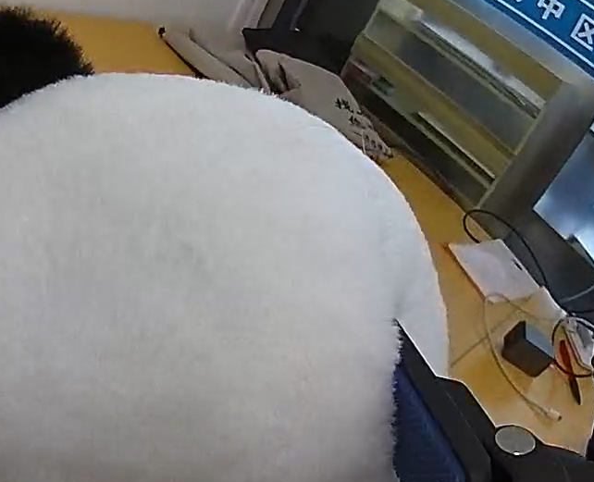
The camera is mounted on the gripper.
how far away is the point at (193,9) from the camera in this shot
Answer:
Approximately 104 cm.
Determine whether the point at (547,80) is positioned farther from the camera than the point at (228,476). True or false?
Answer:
true
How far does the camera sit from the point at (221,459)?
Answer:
Somewhere near 9 cm.
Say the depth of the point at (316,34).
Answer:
Depth: 119 cm.
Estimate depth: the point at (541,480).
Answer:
Estimated at 7 cm.
